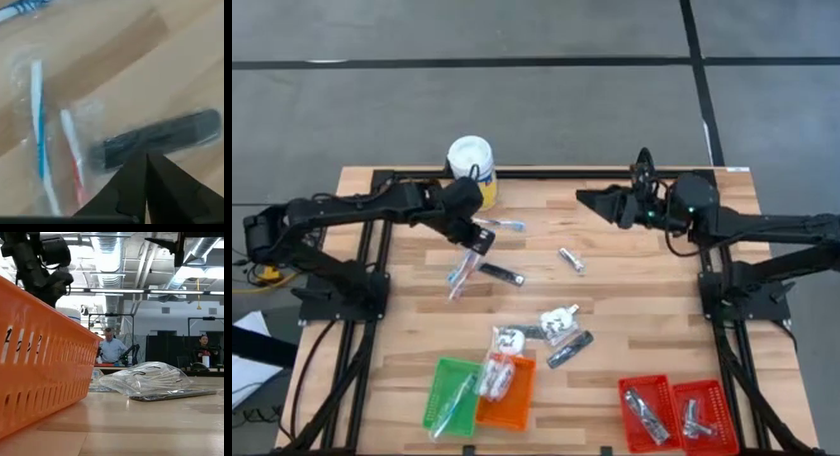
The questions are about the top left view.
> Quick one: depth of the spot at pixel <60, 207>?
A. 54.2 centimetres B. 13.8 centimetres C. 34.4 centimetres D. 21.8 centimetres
D
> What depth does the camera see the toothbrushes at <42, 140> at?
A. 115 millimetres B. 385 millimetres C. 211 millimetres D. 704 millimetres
C
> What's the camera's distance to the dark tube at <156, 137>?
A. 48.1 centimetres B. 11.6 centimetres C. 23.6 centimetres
C
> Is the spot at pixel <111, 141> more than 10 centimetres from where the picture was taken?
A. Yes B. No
A
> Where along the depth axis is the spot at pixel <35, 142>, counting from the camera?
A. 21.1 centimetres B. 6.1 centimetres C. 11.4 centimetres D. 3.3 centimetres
A
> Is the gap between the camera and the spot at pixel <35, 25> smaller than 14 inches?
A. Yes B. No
A
